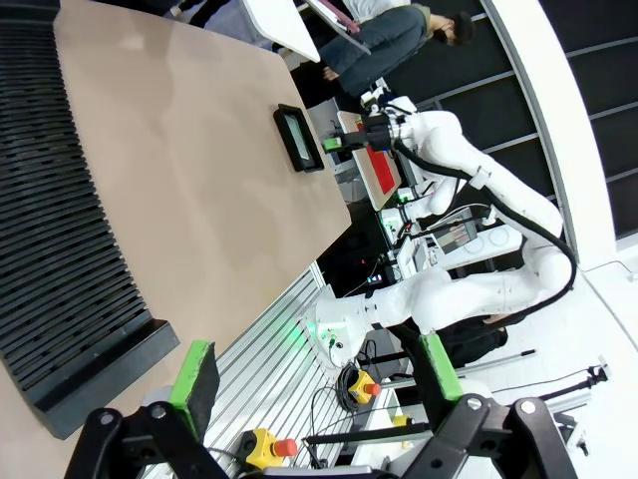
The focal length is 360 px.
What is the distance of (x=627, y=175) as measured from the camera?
351.0 centimetres

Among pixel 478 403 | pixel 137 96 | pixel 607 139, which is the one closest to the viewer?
pixel 478 403

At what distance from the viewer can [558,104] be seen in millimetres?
3630

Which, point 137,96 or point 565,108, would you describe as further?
point 565,108

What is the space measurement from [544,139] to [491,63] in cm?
120.2

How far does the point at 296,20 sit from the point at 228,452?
5.324 feet

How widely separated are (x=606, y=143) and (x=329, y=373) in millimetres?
4847

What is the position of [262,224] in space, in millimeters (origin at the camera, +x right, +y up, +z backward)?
(-107, 40, -685)

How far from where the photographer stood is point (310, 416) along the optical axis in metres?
0.877

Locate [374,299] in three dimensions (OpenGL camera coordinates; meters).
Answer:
(0.155, -0.153, -0.990)

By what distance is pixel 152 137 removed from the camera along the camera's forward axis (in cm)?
47.7

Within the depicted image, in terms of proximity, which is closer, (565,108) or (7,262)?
(7,262)

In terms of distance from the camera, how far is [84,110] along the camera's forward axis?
371mm

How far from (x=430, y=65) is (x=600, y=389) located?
13.596 feet

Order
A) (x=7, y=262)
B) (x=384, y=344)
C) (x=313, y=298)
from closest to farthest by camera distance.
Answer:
(x=7, y=262) → (x=313, y=298) → (x=384, y=344)

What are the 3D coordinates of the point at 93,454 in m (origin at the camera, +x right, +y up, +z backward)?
(-0.063, -0.059, -0.075)

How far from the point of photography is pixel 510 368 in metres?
3.024

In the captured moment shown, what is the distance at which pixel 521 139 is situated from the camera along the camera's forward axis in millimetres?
4074

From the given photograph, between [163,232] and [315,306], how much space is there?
0.650 m

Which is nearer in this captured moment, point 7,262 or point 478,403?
point 478,403

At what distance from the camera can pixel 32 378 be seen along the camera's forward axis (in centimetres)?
22.4

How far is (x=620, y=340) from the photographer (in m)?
2.359

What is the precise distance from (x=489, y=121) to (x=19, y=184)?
490.1 centimetres
